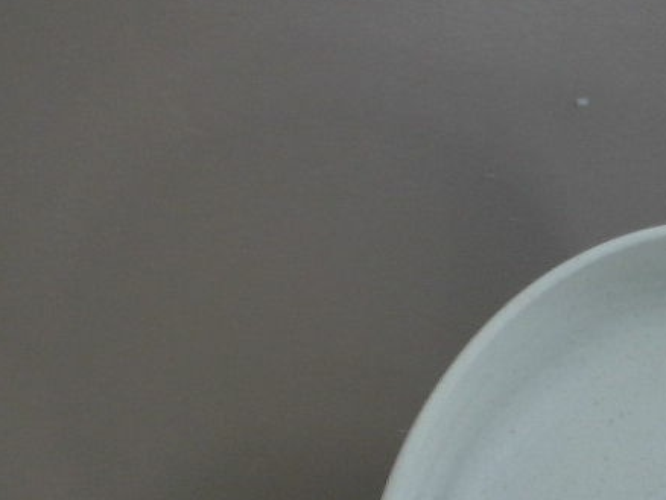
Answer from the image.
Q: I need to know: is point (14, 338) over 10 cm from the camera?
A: Yes.
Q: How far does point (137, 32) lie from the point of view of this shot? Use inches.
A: The depth is 9.9 in.
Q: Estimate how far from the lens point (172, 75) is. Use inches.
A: The depth is 10.0 in.
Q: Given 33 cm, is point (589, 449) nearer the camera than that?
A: Yes.
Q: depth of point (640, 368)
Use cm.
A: Approximately 20.3 cm.
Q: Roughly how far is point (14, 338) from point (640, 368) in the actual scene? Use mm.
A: My estimate is 195 mm.
